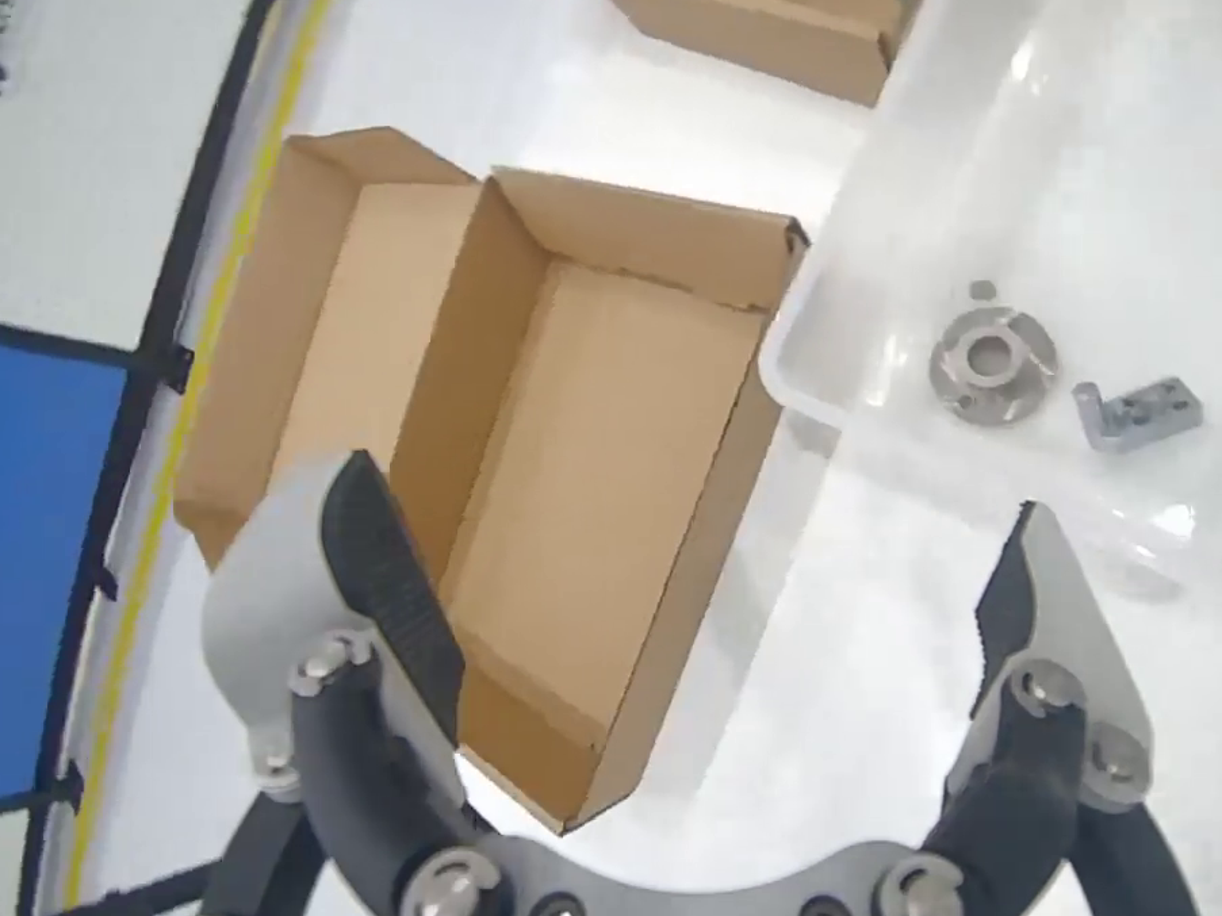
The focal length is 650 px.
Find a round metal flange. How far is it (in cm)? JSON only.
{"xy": [992, 360], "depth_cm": 29.2}
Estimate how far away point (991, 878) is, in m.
0.065
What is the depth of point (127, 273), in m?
1.065
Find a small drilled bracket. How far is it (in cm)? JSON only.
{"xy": [1161, 410], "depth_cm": 25.7}
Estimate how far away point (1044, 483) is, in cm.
28.6
